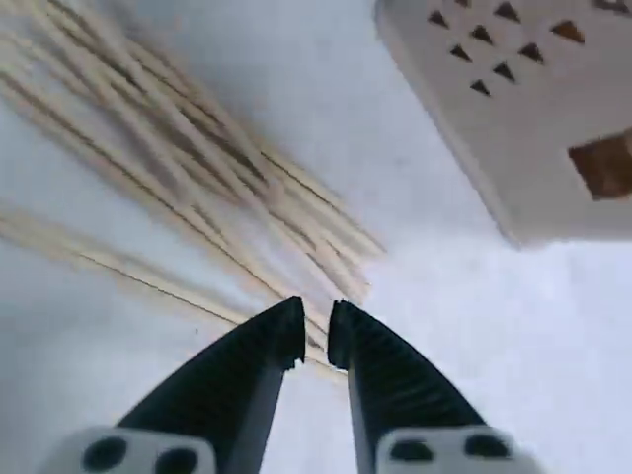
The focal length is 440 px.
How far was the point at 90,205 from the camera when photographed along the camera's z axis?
0.179 meters

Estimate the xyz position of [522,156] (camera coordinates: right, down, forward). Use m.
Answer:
(0.083, -0.034, 0.189)

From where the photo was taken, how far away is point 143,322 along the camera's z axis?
18.3cm

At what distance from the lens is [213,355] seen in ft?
0.340

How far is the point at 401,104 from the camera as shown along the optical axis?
22.2 cm

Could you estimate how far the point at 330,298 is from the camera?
207 mm

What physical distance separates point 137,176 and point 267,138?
57 mm

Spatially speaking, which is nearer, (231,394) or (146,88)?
(231,394)

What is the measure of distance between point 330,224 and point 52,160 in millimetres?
117

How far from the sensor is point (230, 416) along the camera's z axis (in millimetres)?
85

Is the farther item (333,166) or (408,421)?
(333,166)

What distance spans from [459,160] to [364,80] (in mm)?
62

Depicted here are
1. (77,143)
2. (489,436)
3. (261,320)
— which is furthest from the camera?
(77,143)

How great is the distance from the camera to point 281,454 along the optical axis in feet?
0.641

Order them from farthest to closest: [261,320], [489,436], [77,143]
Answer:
[77,143], [261,320], [489,436]

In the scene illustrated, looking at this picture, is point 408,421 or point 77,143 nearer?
point 408,421

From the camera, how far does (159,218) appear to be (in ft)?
0.612

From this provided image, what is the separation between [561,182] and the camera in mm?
180

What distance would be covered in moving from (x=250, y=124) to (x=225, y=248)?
56mm

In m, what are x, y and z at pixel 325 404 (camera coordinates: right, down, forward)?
(0.000, 0.077, 0.205)

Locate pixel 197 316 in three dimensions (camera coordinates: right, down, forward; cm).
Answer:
(-5.4, 3.4, 19.0)

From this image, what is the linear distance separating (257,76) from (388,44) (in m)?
0.066

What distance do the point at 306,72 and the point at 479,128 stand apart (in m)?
0.083
